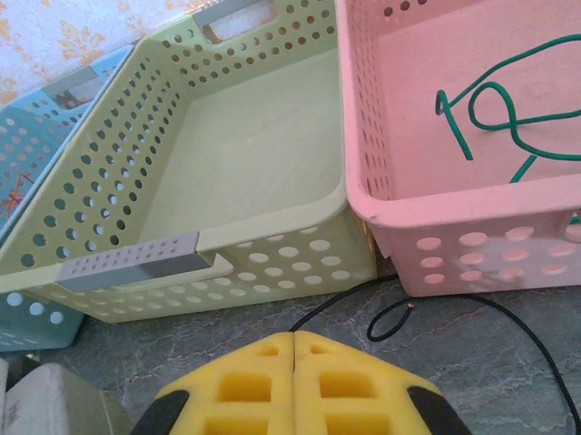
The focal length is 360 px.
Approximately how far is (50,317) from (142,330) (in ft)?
0.212

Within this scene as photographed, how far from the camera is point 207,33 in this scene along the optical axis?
0.357 m

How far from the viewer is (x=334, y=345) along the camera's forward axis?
8.1 centimetres

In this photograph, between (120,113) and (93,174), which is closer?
(93,174)

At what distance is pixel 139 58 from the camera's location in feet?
1.141

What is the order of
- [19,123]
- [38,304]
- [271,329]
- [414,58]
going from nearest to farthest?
[271,329] < [38,304] < [414,58] < [19,123]

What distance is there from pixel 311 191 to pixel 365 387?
18.3 centimetres

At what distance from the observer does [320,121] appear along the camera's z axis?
292 millimetres

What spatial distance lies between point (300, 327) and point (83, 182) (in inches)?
7.63

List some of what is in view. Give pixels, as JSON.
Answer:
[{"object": "green cable", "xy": [495, 95]}, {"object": "black cable", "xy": [338, 297]}]

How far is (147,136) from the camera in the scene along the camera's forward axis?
33.5 cm

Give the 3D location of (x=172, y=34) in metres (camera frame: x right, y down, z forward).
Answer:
(-0.124, -0.182, 0.356)

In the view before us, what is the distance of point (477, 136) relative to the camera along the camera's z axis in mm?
219

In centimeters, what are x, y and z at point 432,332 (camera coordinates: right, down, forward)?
(6.5, 5.5, 16.6)

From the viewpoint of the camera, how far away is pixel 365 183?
12.9cm

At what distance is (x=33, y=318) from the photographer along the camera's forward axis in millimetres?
229

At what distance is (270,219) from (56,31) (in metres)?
0.396

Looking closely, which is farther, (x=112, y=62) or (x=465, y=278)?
(x=112, y=62)
